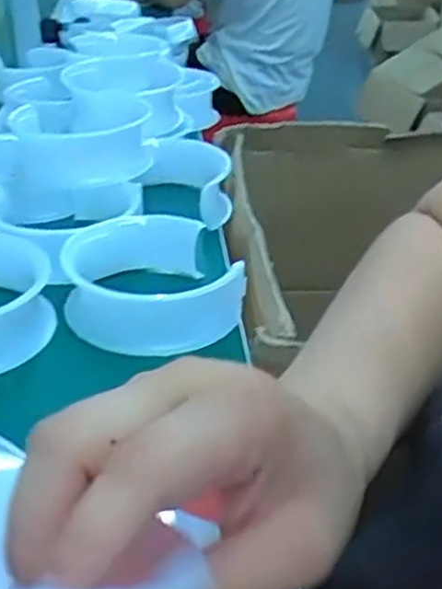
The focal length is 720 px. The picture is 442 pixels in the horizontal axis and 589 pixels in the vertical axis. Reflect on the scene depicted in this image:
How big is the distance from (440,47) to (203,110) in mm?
1984

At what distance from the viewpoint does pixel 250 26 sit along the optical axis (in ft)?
5.944

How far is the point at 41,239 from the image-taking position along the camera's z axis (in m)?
0.619

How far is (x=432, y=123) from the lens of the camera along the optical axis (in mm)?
2534

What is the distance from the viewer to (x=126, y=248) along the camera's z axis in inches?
25.48

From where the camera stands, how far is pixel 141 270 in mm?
664

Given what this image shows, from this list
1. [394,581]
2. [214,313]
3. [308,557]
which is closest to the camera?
[308,557]

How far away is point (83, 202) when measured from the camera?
73.4 cm

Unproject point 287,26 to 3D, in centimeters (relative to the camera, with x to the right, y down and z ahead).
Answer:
(15.6, -63.9, 182.4)

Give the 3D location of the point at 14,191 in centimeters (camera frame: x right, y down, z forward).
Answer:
(-20.1, -9.9, 70.0)

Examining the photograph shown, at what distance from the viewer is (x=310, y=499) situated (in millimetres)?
204

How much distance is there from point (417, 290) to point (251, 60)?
63.97 inches

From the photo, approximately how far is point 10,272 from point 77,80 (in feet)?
1.089

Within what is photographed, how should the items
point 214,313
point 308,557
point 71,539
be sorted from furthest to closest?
1. point 214,313
2. point 308,557
3. point 71,539

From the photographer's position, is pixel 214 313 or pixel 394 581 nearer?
pixel 394 581

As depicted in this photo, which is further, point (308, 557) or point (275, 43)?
point (275, 43)

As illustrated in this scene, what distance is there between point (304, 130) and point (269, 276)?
1.269ft

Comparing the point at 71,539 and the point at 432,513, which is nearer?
the point at 71,539

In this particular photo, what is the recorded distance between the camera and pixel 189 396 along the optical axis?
196 millimetres

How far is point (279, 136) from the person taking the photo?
94.6 cm

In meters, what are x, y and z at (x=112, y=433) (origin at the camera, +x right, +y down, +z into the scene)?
(-0.028, 0.036, 0.184)

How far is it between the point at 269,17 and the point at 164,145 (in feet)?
3.628

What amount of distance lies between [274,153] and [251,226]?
276mm
